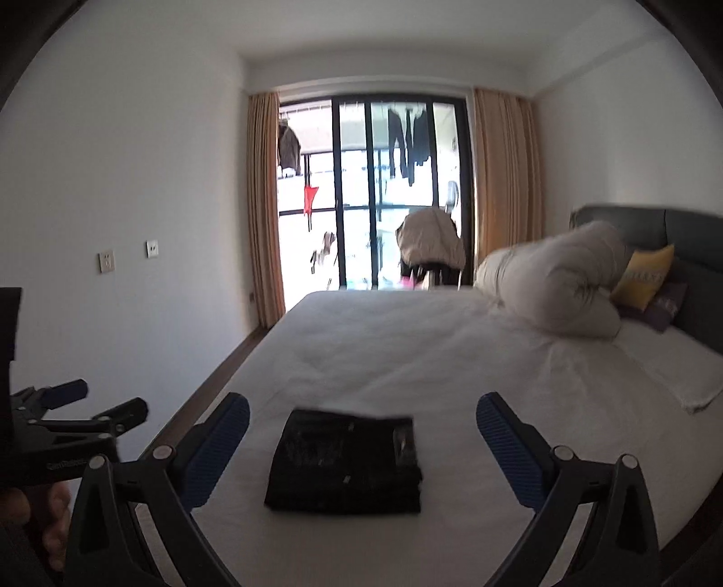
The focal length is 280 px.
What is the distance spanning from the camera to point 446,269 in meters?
2.20

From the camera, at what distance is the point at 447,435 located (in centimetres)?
44.3

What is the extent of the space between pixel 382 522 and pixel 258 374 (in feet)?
1.58

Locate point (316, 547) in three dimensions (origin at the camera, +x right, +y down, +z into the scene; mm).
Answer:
(-56, 292, 255)

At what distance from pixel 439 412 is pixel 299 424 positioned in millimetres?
267

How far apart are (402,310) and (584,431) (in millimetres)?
846

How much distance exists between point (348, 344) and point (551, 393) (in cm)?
57.9

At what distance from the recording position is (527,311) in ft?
3.00

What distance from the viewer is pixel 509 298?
102.0 cm

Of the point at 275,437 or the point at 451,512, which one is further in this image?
the point at 275,437

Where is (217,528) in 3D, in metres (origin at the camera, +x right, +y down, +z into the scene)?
(-0.195, 0.293, 0.258)

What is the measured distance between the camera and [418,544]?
0.25m

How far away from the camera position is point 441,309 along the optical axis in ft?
3.79

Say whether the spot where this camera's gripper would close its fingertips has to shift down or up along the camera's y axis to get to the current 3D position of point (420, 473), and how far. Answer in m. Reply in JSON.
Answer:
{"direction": "down", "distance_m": 0.199}

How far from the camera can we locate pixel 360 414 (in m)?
0.52

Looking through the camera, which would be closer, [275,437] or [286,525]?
[286,525]

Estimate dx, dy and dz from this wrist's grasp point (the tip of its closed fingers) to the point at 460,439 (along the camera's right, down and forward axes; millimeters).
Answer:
(170, 183, 301)

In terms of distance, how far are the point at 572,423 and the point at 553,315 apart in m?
0.52

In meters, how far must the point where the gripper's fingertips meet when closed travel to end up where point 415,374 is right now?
0.56

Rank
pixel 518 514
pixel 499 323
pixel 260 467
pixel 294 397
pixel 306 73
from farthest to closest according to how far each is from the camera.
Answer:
1. pixel 306 73
2. pixel 499 323
3. pixel 294 397
4. pixel 260 467
5. pixel 518 514

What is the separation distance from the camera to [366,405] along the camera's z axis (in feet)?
1.80

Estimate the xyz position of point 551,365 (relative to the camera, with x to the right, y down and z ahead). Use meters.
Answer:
(0.521, 0.144, 0.632)

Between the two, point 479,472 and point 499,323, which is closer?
point 479,472

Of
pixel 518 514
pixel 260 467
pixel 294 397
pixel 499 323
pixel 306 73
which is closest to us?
pixel 518 514

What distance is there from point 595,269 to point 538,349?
0.34 metres

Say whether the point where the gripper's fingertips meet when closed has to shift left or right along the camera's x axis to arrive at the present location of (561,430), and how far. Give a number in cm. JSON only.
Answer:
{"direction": "right", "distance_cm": 37.6}

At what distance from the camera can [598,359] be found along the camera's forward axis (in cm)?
62.3
